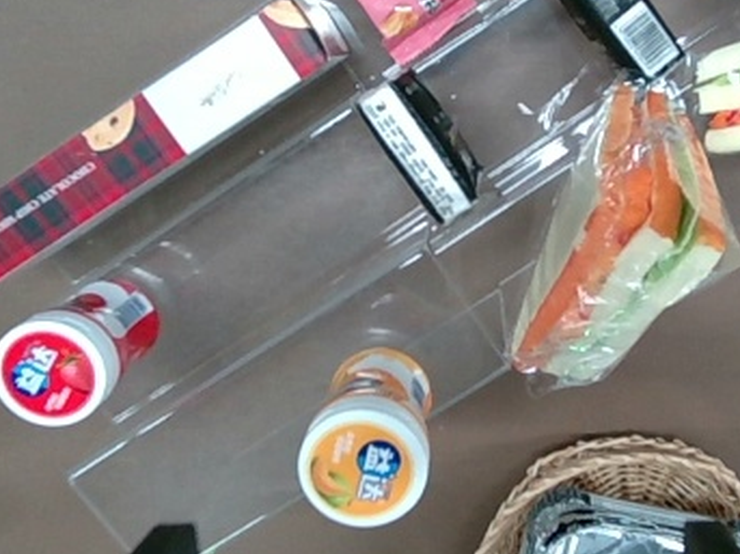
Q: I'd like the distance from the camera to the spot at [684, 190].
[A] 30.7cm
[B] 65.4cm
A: A
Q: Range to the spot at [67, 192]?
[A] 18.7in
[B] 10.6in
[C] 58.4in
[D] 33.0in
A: A
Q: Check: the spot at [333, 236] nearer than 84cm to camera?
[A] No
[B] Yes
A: B
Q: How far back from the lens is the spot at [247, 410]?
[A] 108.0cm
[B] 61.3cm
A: B
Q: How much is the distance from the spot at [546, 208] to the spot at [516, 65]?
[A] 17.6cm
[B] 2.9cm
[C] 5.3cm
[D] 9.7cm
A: D
